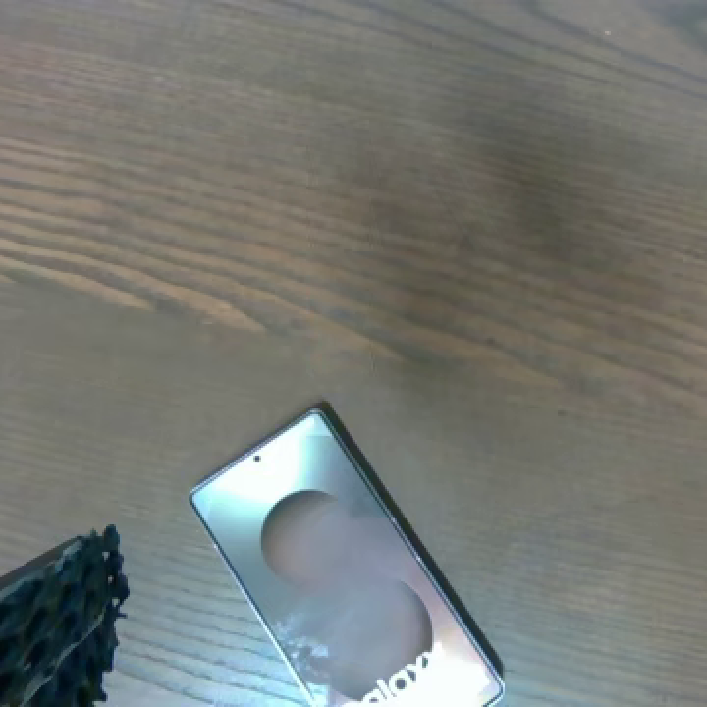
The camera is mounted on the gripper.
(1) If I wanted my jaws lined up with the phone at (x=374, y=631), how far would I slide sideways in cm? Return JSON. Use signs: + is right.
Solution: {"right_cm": -2.9}
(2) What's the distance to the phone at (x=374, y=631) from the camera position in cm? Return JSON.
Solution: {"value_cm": 30.1}
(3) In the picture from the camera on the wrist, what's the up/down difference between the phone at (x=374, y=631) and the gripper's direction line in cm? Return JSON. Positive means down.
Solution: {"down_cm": 17.8}
